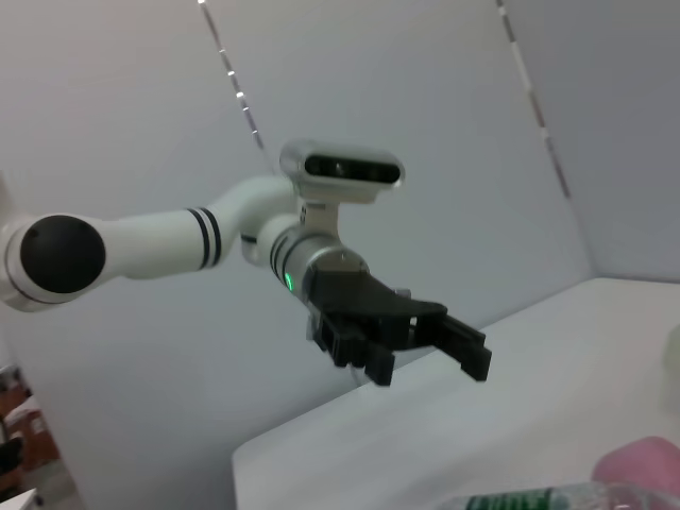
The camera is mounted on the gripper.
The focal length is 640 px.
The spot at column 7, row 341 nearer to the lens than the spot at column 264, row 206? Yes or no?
no
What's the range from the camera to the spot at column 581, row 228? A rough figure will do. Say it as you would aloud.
ninety-eight centimetres
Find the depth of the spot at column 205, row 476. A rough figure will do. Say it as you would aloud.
ninety-one centimetres
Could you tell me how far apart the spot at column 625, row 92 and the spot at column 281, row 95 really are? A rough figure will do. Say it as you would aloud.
forty-four centimetres
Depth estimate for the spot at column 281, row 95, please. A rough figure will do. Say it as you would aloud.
ninety centimetres
